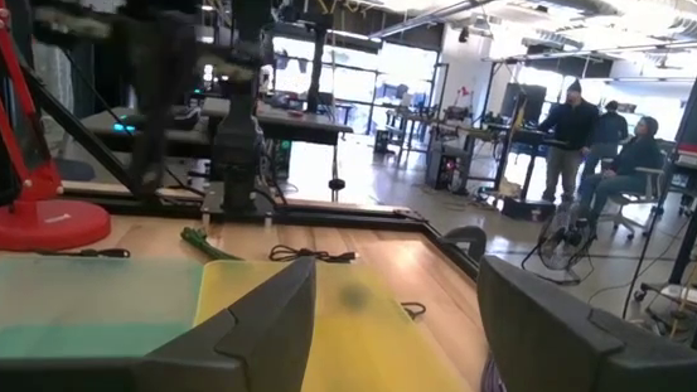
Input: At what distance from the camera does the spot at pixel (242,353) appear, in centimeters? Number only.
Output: 5.8
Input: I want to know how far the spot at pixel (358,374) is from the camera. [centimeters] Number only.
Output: 38.2
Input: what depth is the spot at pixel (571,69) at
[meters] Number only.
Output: 5.299
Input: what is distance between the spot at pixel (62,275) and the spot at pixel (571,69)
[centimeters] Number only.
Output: 609.7
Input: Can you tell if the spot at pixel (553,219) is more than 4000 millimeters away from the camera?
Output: No
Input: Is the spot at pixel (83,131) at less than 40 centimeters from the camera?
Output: No
